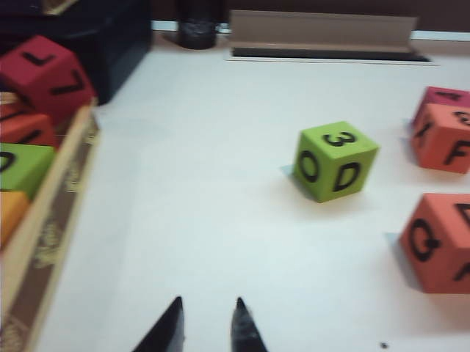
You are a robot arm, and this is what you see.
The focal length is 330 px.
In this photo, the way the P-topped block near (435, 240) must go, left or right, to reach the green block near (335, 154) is left.
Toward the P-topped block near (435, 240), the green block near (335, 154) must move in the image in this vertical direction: down.
